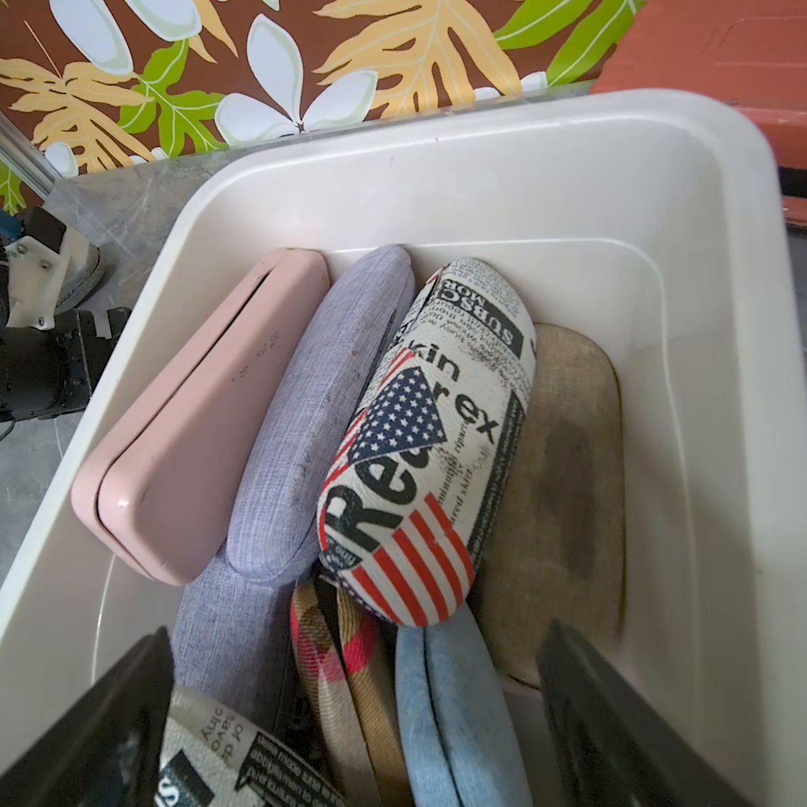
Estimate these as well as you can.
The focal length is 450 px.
Q: Is it a move to the right to line the TCP up with the pink smooth case @ x=155, y=485? True or false?
A: false
Q: Looking at this photo, what's the depth of the pink smooth case @ x=155, y=485?
A: roughly 6.4 in
